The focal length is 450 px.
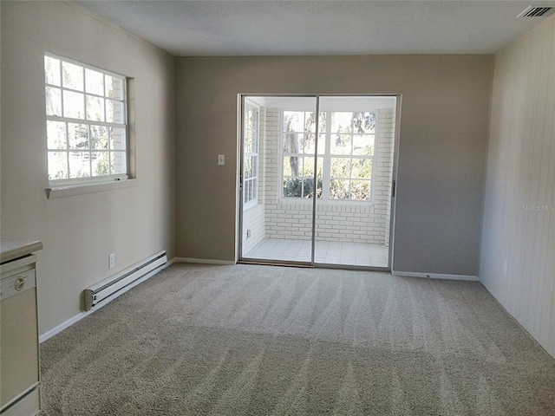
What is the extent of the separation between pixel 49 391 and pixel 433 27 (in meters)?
3.71

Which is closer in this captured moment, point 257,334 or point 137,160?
point 257,334

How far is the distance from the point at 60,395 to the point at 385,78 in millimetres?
4095

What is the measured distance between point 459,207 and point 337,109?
8.55 ft

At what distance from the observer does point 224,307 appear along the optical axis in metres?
3.81

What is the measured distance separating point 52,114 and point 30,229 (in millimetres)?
839

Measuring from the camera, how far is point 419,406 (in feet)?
7.79

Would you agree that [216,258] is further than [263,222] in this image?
No

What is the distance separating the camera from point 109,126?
3979 mm

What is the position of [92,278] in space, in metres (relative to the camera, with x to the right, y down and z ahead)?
(-1.51, 0.58, 3.68)

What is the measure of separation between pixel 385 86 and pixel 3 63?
11.6ft

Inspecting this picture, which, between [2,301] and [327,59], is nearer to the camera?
[2,301]

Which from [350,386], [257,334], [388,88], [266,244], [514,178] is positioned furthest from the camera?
[266,244]

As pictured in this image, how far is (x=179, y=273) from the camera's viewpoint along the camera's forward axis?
484 cm

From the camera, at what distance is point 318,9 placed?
10.7ft

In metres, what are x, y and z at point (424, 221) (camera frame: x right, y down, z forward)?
(1.60, 0.15, 4.89)

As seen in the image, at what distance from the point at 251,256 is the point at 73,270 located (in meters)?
2.66

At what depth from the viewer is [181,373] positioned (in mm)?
2666

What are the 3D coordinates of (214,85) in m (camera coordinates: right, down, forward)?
(-0.71, -1.39, 5.11)

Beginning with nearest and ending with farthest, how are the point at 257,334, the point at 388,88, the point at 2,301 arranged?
the point at 2,301 < the point at 257,334 < the point at 388,88

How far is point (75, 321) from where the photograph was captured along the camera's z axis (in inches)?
134

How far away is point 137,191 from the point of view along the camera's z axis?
4.36 meters

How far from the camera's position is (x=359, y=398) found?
96.5 inches
